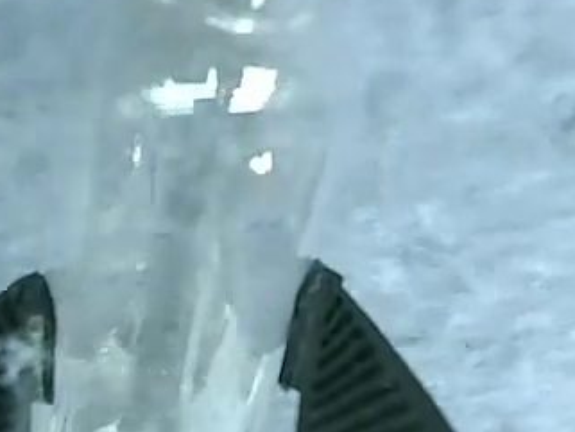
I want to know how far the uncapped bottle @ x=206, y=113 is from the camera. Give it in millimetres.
about 116 millimetres

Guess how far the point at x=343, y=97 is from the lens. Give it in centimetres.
about 13.0 centimetres

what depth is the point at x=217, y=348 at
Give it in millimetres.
about 134 millimetres

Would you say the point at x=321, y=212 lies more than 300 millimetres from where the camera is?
no

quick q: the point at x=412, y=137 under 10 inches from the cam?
yes

